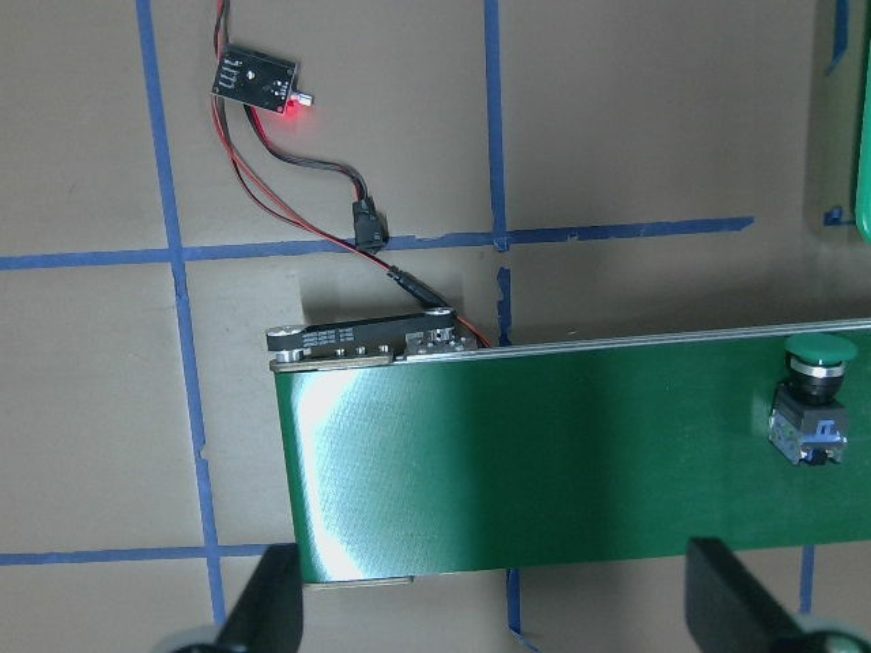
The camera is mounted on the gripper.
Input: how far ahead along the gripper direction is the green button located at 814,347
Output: Close to 9.5 inches.
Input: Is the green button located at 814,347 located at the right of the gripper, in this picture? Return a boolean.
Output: true
